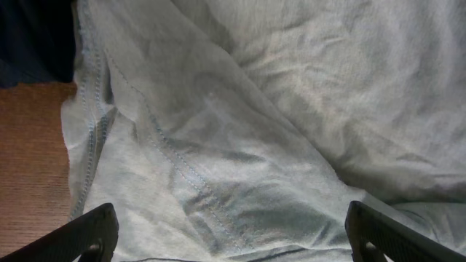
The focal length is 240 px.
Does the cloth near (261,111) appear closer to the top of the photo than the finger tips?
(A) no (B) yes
B
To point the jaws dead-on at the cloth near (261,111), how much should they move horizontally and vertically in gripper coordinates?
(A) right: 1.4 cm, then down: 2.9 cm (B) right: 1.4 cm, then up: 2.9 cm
B
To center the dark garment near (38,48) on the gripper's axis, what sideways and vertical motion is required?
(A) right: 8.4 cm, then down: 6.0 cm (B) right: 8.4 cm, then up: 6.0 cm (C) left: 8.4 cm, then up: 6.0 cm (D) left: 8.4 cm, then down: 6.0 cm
C
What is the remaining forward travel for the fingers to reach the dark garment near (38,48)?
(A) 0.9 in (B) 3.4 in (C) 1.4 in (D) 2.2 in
C
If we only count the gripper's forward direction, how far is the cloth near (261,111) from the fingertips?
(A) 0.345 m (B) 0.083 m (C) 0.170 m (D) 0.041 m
D
